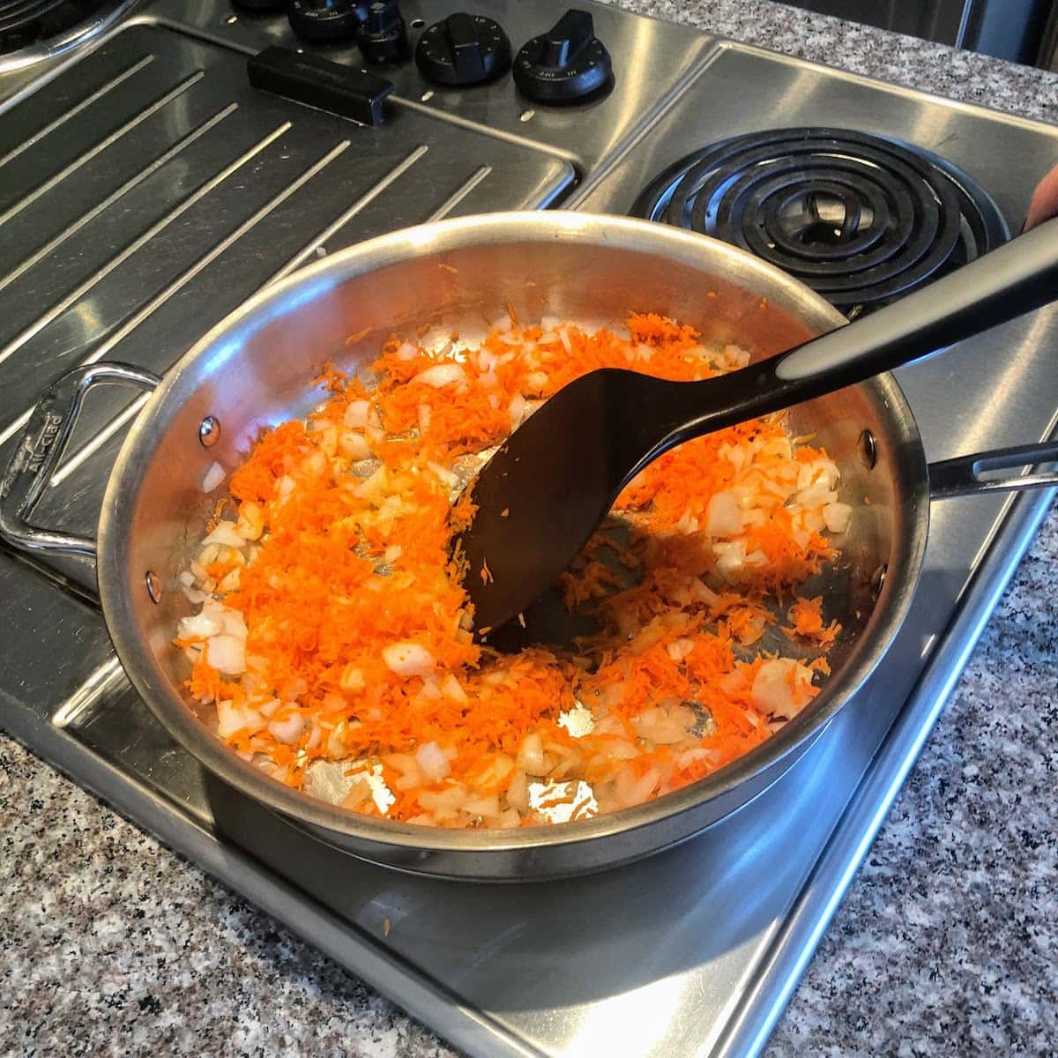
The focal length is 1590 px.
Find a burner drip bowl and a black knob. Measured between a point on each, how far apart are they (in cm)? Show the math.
Burner drip bowl: at (832, 211), depth ~ 72.4 cm
Black knob: at (564, 62), depth ~ 79.2 cm
Gap in the image plane ~ 15.0 cm
Depth gap = 79.2 - 72.4 = 6.8 cm
Total distance = sqrt(gap in the image plane**2 + depth gap**2) = sqrt(15.0**2 + 6.8**2) = 16.5 cm
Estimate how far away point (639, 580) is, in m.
0.65
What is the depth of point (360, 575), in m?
0.65
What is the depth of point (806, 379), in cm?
55.6
